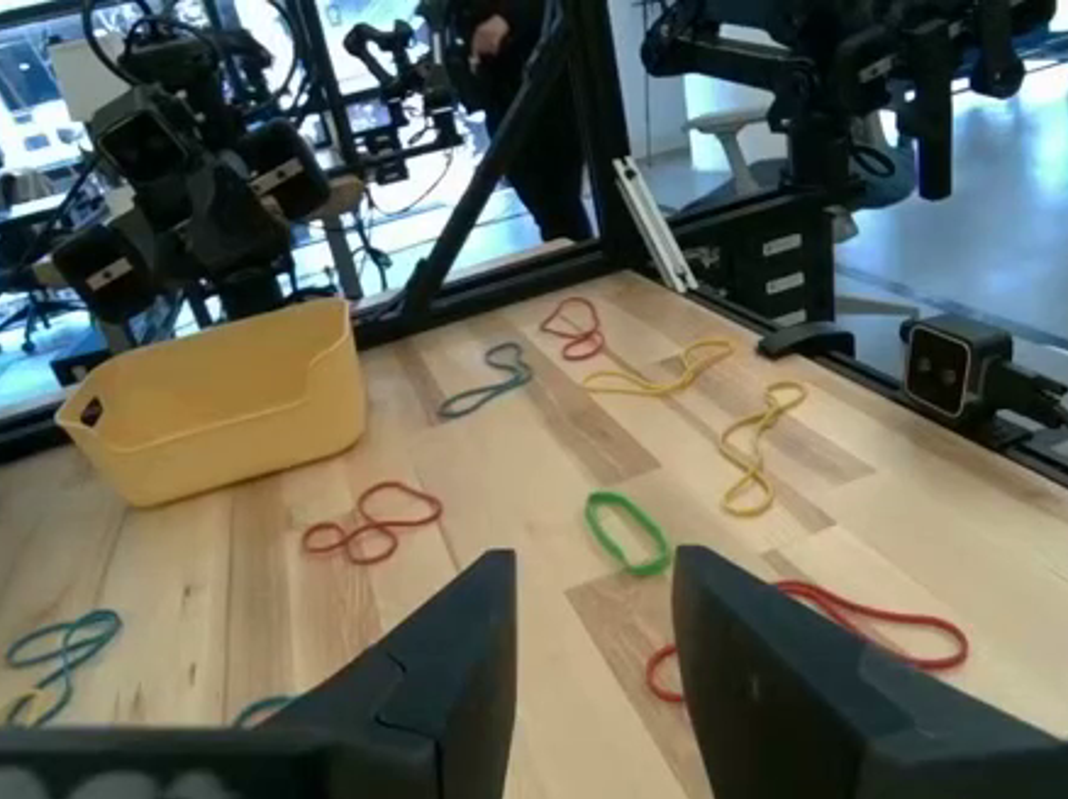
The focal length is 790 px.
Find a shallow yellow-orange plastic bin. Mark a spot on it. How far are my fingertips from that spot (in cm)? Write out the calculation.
Where the fingertips would meet: at (603, 585), depth ≈ 11.0 cm
Shallow yellow-orange plastic bin: at (227, 427), depth ≈ 53.2 cm
Forward = object depth − fingertip depth = 53.2 − 11.0 = 42.2 cm
Right of the fingertips ≈ -21.4 cm
Down from the fingertips ≈ -3.2 cm
Distance = √(forward² + right² + down²) = √(42.2² + (-21.4)² + (-3.2)²) = 47.4 cm
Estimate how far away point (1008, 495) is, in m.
0.374
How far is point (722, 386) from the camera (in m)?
0.537
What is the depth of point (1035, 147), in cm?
378.6
